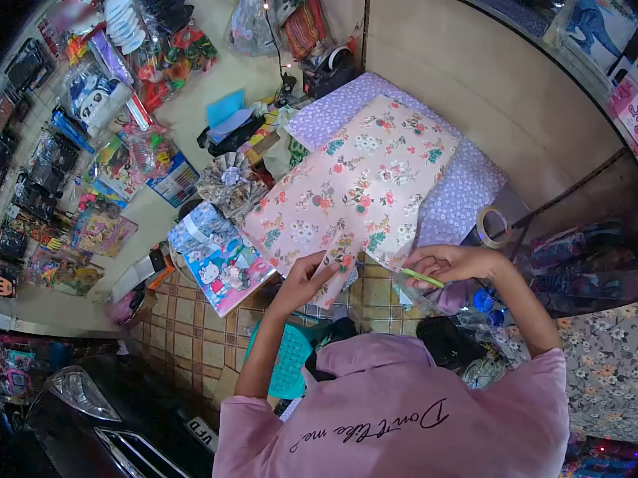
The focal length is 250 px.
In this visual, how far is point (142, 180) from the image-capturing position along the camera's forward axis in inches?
37.27

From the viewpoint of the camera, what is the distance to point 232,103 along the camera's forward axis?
3.719 ft

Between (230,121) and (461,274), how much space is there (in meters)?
1.214

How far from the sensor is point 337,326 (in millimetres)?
1334

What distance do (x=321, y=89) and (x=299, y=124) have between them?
12.1cm

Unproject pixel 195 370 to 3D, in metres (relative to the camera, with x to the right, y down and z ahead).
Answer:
(-0.872, 0.905, 1.365)

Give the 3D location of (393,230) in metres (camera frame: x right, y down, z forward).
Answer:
(0.129, -0.014, 0.413)

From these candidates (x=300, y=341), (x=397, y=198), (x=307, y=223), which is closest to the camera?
(x=397, y=198)

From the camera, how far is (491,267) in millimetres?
291

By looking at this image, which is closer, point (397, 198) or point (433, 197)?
point (397, 198)

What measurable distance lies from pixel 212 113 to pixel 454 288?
1422mm

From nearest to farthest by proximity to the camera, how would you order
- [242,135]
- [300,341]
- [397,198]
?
[397,198] → [300,341] → [242,135]

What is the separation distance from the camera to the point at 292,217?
45.3cm

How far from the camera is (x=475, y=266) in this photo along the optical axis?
11.94 inches

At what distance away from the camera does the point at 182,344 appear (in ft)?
4.614

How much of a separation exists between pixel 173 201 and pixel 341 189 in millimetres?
1390

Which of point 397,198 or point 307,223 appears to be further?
point 307,223

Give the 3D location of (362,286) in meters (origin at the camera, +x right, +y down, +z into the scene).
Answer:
(0.260, 0.284, 1.437)

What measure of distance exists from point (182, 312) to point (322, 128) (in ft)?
5.053

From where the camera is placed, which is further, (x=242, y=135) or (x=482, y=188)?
(x=242, y=135)

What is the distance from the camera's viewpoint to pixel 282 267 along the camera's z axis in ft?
1.494

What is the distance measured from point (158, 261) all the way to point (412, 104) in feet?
5.815

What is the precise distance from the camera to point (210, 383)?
1.335 m
